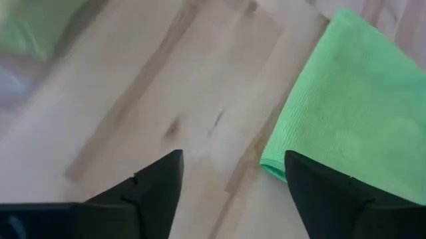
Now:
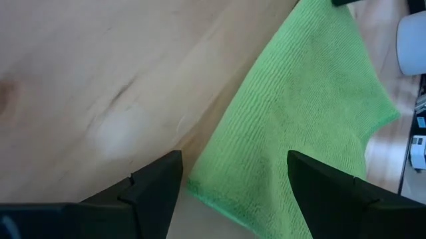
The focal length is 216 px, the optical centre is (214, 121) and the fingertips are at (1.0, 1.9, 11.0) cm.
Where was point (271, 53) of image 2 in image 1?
[303, 78]
